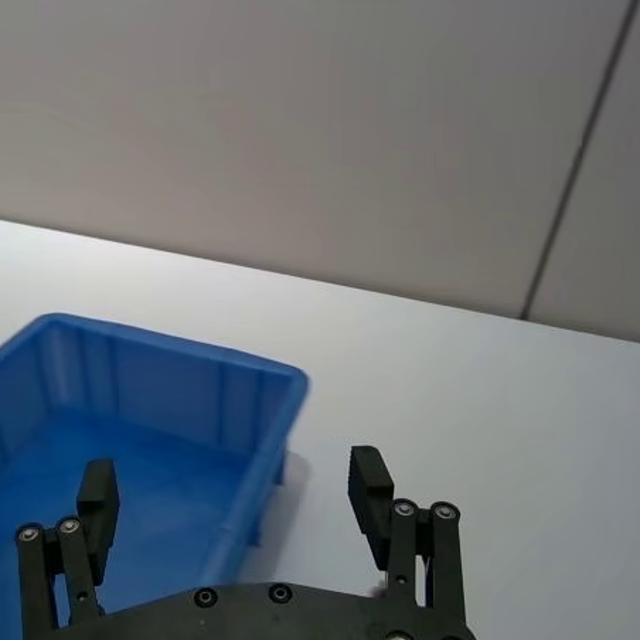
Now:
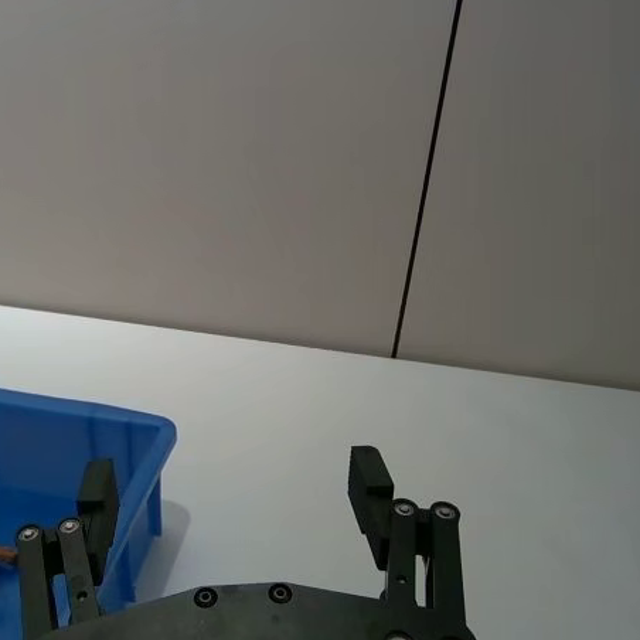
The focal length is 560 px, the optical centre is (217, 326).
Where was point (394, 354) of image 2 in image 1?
[524, 316]
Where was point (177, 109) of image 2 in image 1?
[316, 39]
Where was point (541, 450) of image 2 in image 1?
out of view
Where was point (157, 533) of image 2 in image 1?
[281, 483]
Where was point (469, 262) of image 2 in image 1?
[635, 221]
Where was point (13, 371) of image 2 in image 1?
[131, 307]
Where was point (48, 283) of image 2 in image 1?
[165, 221]
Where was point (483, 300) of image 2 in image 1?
out of view
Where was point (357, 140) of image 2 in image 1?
[519, 77]
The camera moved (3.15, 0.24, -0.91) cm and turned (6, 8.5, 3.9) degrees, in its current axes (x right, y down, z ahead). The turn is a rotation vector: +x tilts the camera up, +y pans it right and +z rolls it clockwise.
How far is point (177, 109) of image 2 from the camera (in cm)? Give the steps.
In image 1: (316, 39)
Lens distortion: small
With the camera's turn undone = (316, 39) rotated by (-6, -8.5, -3.9) degrees = (213, 110)
Disparity in x = 213 - 177 = 36 px
Pixels from centre = 213 - 217 = -4 px
Depth = (focal length * move right - pixels from centre * move ahead) / disparity = (560 * 3.15 - (-4) * (-0.91)) / 36 = (1764 - 3.64) / 36 = 1760.36 / 36 = 48.9 cm
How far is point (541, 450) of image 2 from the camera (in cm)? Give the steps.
In image 1: out of view, so can't triangulate
Depth by eye: about 40.7 cm
